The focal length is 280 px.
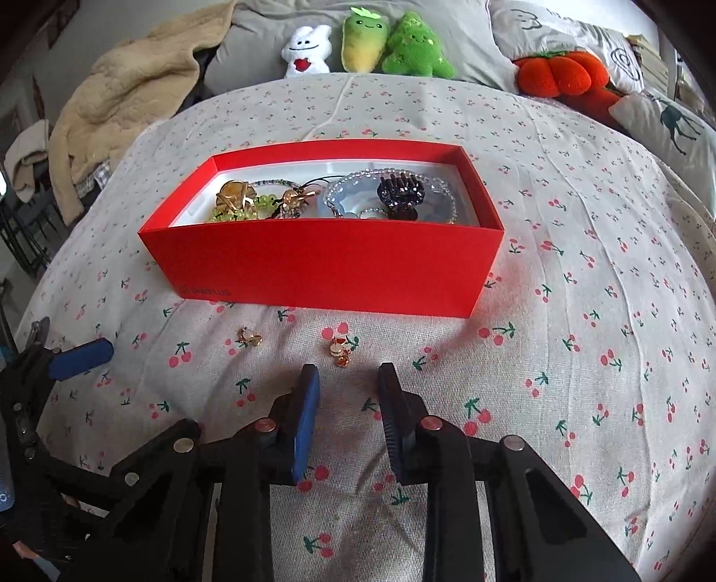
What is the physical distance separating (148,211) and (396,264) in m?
0.281

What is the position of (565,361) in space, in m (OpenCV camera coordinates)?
(0.108, 0.030, 0.106)

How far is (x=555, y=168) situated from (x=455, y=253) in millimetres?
276

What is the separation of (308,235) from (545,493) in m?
0.120

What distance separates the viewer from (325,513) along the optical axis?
0.081 meters

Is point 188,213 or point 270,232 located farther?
point 188,213

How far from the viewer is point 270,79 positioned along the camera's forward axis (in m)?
0.564

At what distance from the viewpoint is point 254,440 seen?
68 millimetres

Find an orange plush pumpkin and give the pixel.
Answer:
(561, 74)

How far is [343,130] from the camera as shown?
0.270 m

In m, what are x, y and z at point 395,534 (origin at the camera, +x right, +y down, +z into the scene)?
(0.016, 0.082, 0.071)

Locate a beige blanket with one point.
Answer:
[121,103]

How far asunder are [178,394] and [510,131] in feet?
1.478

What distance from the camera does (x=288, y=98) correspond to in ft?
1.178

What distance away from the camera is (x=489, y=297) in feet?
0.446

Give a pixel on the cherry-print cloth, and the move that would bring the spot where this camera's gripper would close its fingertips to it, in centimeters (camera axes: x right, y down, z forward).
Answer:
(559, 358), offset (10.4, -0.8, -2.2)

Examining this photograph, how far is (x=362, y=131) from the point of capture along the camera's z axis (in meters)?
0.262

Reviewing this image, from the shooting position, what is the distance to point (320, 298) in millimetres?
139

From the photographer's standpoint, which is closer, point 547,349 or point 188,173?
point 547,349

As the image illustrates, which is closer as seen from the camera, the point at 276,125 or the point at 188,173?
the point at 188,173
